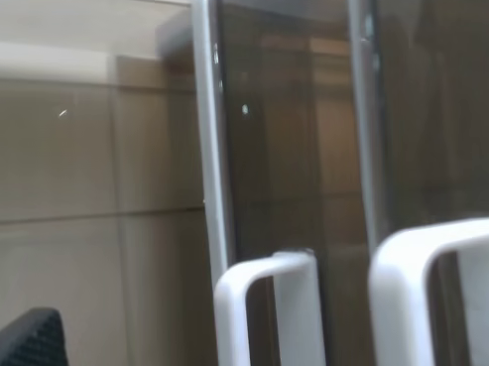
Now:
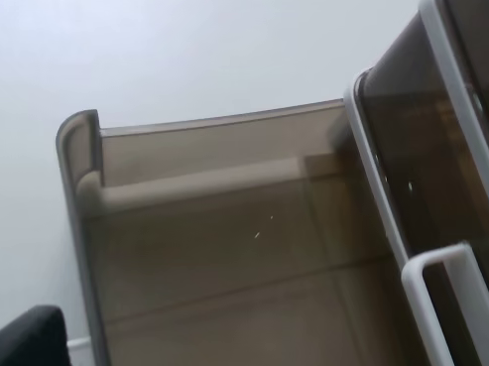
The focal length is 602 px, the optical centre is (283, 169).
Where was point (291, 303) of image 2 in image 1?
[52, 249]
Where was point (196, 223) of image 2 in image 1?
out of view
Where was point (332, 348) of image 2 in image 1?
[96, 315]
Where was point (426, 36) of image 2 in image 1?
out of view
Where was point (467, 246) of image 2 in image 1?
[312, 258]
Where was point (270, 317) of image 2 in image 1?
[16, 266]
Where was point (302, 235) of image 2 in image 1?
[89, 161]
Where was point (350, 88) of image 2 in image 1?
out of view
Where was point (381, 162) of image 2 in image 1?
[223, 103]
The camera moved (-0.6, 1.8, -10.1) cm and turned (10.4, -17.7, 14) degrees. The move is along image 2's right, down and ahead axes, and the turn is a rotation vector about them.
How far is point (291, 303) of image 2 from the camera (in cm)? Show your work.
In image 1: (52, 249)
Lens distortion: small
Without the rotation = (52, 249) rotated by (-10.4, 17.7, -14) degrees = (280, 387)
Parallax in y = 387 - 303 = 84 px
Pixels from centre = 387 - 169 = 218 px
Depth = (focal length * move down - pixels from centre * move ahead) / parallax = (602 * 1.8 - 218 * (-10.1)) / 84 = (1083.6 - (-2201.8)) / 84 = 3285.4 / 84 = 39.1 cm
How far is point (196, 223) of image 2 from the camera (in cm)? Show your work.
In image 1: out of view, so can't triangulate
Depth ≈ 39.2 cm
